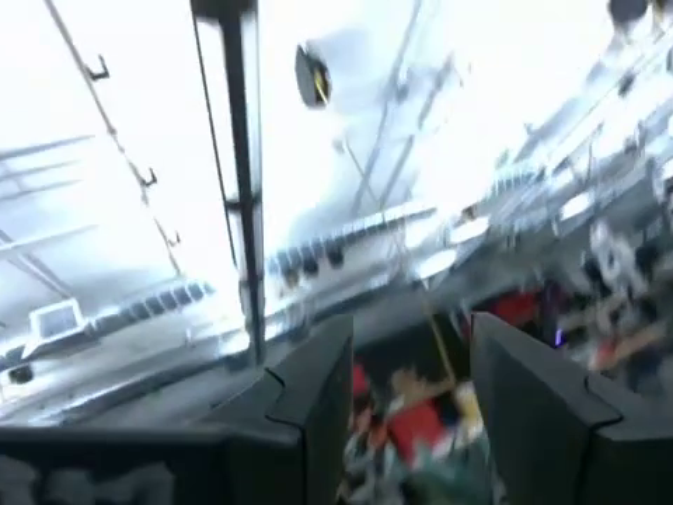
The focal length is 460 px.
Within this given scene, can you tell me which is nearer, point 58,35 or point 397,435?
point 58,35

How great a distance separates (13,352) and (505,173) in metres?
3.988

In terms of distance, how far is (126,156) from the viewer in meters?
2.268

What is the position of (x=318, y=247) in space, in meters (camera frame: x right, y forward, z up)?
(-0.136, 3.736, 0.040)

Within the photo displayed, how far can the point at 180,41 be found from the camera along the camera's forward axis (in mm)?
1845

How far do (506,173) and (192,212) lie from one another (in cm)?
260.7

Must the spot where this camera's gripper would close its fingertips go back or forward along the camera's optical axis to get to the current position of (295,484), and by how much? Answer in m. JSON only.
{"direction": "back", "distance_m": 0.054}

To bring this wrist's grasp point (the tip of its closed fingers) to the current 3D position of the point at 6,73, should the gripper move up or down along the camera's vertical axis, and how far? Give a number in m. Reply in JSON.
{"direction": "up", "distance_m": 0.693}

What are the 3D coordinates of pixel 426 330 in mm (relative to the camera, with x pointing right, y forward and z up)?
(882, 4345, -753)

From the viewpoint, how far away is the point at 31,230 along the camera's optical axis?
2512 millimetres

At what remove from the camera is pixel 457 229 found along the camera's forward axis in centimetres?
417.6

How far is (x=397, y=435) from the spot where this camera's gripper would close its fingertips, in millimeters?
2499

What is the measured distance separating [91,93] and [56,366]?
8.384 ft

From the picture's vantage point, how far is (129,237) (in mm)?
2781

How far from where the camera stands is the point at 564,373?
0.071 meters

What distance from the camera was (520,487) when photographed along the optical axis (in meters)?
0.076

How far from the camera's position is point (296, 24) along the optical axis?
84.30 inches

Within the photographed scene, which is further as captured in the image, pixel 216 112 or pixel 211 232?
pixel 211 232

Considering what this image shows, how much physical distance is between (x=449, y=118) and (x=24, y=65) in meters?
2.370

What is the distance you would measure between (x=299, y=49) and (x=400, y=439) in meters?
2.067

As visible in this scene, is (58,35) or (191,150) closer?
(58,35)

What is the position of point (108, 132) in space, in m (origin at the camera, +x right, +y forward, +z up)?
(-1.032, 2.127, 0.546)

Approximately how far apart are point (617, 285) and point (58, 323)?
407.2cm

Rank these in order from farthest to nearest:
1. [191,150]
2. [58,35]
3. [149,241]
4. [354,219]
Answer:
[354,219]
[149,241]
[191,150]
[58,35]

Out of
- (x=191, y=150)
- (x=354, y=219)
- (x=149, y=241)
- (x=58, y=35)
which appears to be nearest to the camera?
(x=58, y=35)

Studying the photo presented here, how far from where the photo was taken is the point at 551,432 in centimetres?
6.5

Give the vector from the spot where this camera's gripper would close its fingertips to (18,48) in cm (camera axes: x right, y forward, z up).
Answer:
(-116.7, 160.7, 76.0)
